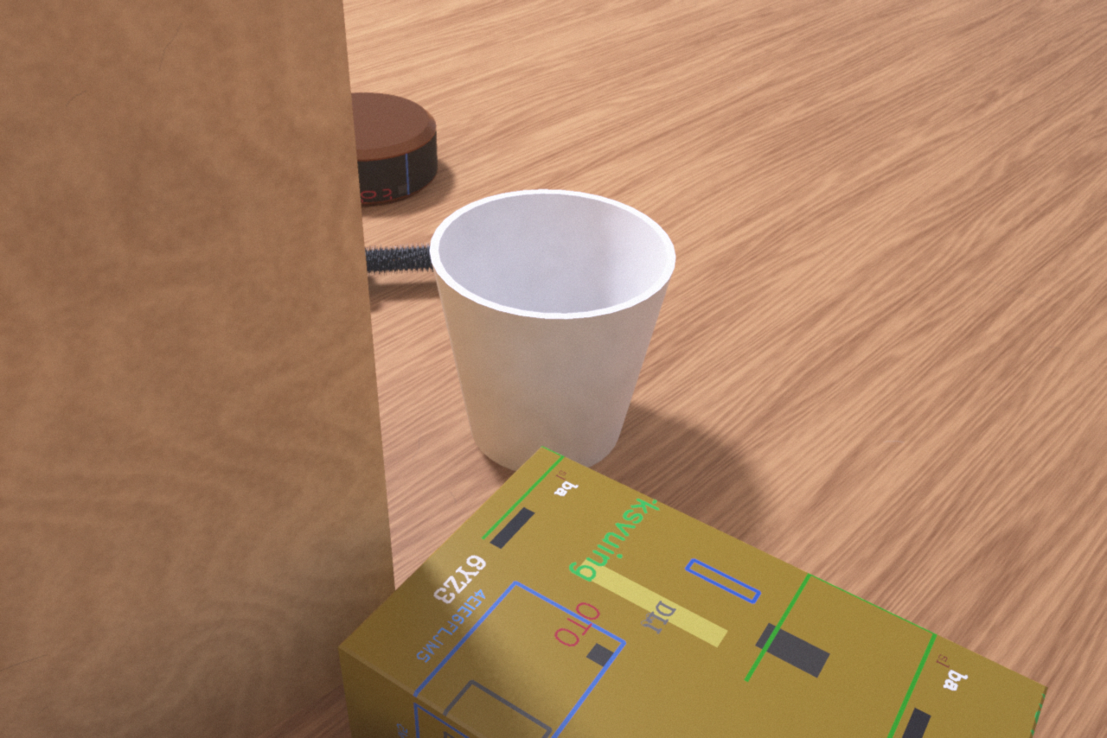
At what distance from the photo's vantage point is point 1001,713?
256 mm

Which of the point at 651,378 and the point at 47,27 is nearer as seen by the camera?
the point at 47,27

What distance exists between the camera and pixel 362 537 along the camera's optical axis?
29.2cm

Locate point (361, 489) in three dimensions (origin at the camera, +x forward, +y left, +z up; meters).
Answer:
(0.282, 0.054, -0.034)

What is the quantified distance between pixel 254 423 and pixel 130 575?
0.154ft

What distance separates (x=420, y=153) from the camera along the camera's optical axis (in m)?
0.562

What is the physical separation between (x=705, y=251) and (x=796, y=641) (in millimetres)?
303

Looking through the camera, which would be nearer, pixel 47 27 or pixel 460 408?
pixel 47 27

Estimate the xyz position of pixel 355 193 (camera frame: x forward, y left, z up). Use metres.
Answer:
(0.229, 0.045, 0.040)

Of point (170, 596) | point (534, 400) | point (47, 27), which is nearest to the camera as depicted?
point (47, 27)

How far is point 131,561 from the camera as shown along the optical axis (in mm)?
240

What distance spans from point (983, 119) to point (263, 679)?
24.07 inches

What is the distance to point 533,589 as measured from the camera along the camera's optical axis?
282 mm

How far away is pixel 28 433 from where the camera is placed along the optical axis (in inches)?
8.08

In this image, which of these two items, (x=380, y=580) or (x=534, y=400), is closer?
(x=380, y=580)

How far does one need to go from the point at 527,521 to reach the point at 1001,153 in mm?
496

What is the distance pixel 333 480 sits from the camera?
0.892 feet

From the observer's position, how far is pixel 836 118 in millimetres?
685

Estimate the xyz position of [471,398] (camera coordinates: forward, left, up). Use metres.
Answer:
(0.389, 0.032, -0.012)

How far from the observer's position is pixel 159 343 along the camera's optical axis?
0.705ft

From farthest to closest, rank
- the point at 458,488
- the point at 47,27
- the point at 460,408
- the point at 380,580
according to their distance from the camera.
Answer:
the point at 460,408 → the point at 458,488 → the point at 380,580 → the point at 47,27

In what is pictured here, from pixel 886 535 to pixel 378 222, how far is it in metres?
0.315

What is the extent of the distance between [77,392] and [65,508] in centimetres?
3.0
